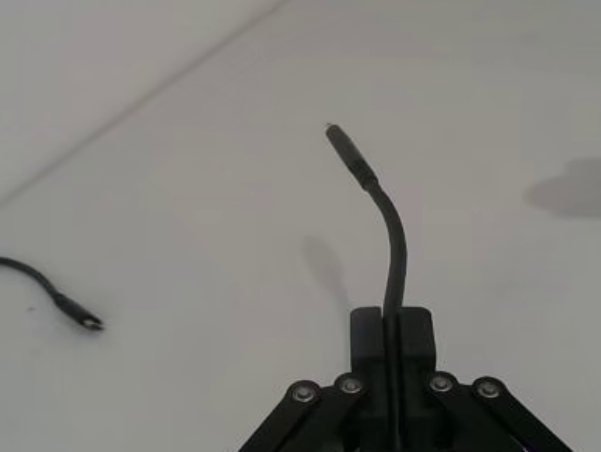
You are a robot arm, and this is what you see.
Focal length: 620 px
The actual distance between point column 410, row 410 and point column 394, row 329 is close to 2.7cm.
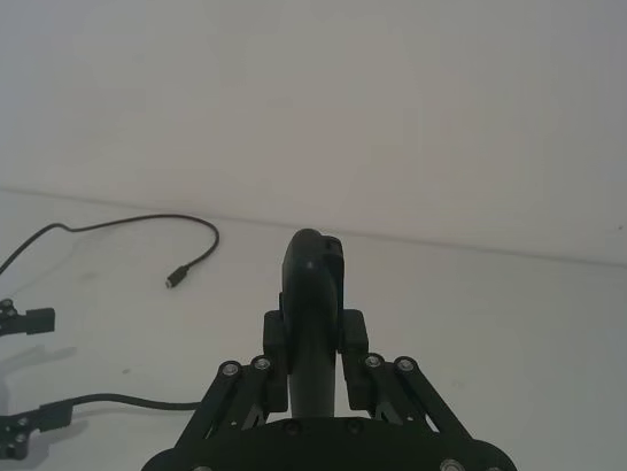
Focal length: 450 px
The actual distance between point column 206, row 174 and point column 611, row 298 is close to 52.9cm.
